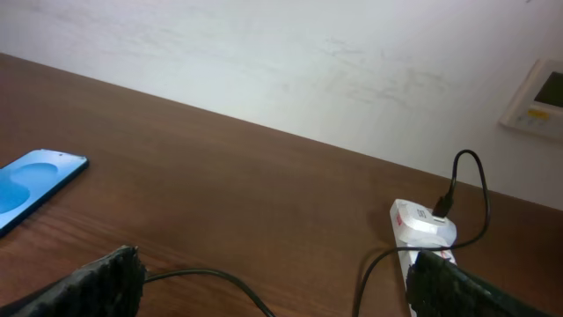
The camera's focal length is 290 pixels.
Question: Quick one: lateral offset from the jaws to the phone at (36, 175)?
Answer: left by 292 mm

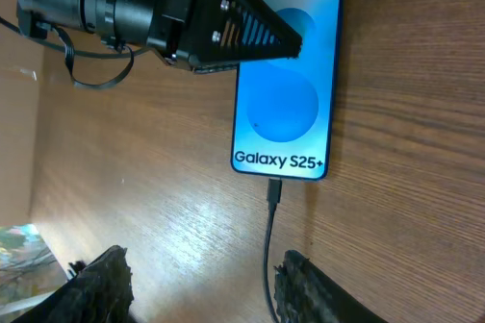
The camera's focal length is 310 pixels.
Question: Quick one: lateral offset from the jaws to the phone at (284, 86)?
Answer: right by 60 mm

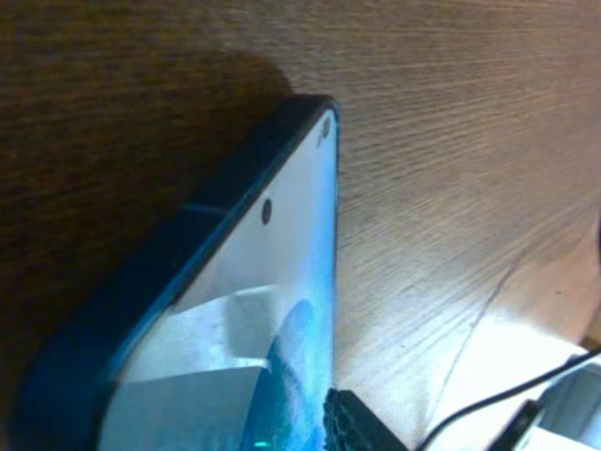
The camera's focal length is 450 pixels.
Question: Quick one: lateral offset from the jaws to the phone at (170, 404)?
Answer: left by 13 mm

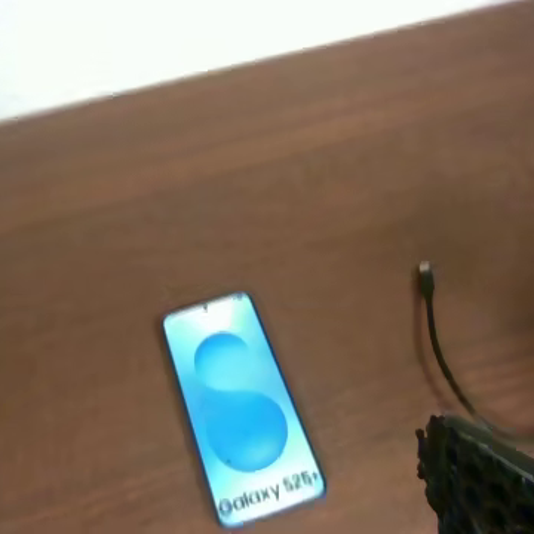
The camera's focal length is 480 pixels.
Question: Quick one: lateral offset from the jaws to the phone at (258, 460)?
Answer: right by 34 mm

